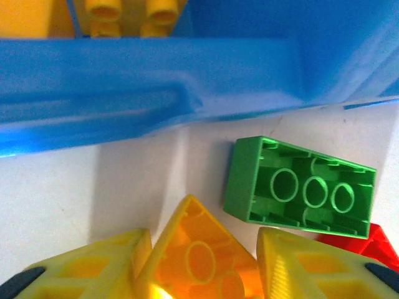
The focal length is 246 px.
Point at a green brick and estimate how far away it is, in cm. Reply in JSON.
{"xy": [299, 188], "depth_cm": 10.0}
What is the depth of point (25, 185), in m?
0.082
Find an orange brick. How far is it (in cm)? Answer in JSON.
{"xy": [199, 265], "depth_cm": 8.1}
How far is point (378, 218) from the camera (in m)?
0.144
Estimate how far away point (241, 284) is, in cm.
8.5
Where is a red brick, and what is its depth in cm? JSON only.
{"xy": [358, 242], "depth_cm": 11.0}
